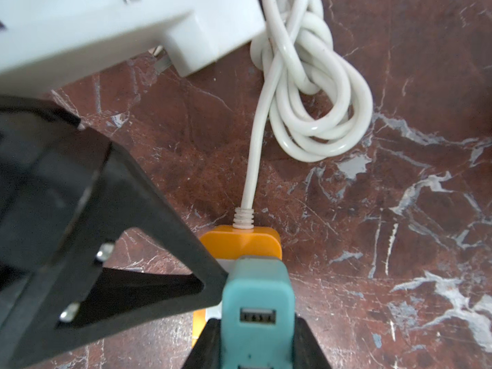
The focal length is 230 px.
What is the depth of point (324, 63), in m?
0.13
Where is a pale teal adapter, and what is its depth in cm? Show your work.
Pixel: (258, 321)
Edges: (221, 327), (293, 329)
Apparent span = √((293 - 221)² + (329 - 327)²) = 72 px
Physical span ≈ 2.5 cm
Distance from the camera = focal length · physical span / apparent span = 230 · 2.5 / 72 = 8.0 cm
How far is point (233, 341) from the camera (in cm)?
7.9
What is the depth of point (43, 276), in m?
0.06
